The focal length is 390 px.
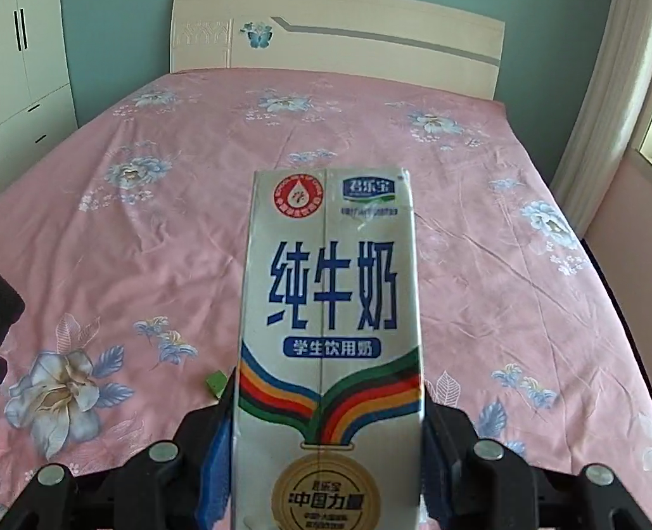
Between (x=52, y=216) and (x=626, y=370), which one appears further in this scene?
(x=52, y=216)

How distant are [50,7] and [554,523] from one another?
290.4 centimetres

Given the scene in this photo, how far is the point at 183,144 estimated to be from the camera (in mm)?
1171

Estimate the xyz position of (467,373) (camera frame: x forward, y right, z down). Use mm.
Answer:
(596, 234, 177)

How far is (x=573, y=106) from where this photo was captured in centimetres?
177.4

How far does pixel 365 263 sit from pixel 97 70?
9.071 ft

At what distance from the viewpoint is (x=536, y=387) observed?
57.6cm

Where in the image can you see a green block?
(216, 382)

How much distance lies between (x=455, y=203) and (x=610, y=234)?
1.16 metres

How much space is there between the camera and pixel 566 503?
2.37 inches

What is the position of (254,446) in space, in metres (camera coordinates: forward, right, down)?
(0.090, -0.018, 0.046)

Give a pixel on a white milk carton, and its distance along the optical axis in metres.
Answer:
(329, 376), 0.095 metres

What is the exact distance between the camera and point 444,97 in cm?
173.3

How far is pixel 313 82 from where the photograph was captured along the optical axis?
5.655ft

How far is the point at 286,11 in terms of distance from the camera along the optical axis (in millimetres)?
1692

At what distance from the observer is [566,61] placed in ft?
5.34

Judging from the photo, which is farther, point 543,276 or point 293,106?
point 293,106

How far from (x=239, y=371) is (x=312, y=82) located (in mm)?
1861
